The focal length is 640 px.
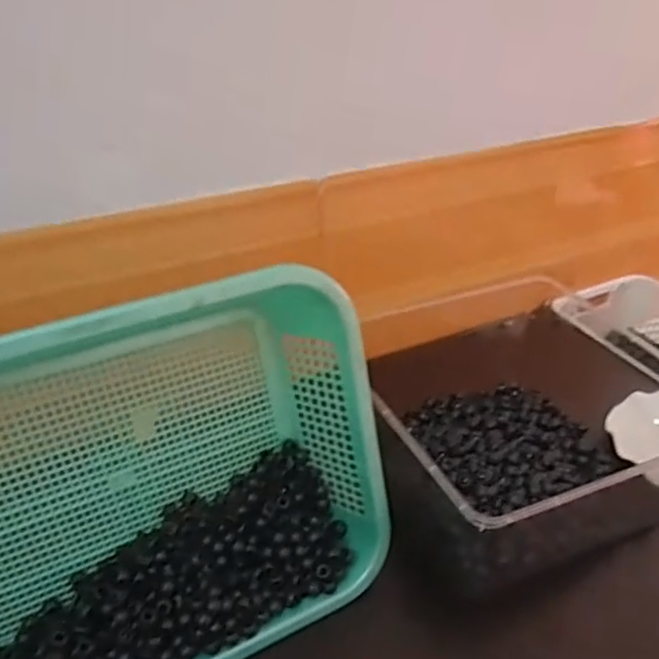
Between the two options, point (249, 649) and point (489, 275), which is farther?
point (489, 275)

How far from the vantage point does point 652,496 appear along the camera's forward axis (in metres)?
0.605

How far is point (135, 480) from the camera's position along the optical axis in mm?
532

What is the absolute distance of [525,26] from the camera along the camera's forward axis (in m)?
0.818

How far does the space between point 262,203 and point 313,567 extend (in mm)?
386

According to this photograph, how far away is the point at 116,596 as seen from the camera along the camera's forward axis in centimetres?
49.7

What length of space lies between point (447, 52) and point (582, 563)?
22.92 inches

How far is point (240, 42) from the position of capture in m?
0.700

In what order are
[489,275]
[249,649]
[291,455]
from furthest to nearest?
1. [489,275]
2. [291,455]
3. [249,649]

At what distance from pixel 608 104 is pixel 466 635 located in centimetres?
70.7

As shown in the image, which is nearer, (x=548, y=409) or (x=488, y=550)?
(x=488, y=550)

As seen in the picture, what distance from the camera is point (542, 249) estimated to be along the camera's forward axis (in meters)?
0.974

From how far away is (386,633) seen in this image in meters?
0.534

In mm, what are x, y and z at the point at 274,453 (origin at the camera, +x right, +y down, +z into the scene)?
(-51, 121, 587)

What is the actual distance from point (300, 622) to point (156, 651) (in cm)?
12.2

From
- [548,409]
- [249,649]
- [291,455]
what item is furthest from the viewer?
[548,409]

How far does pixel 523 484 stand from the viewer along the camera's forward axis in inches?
22.64

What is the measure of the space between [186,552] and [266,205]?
0.375 m

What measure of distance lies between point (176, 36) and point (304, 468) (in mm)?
417

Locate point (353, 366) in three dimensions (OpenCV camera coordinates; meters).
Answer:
(0.020, 0.036, 0.515)

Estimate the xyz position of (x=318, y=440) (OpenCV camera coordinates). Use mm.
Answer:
(-10, 110, 592)

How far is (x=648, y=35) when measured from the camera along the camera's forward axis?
0.887 m

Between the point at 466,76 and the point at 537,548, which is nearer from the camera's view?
the point at 537,548
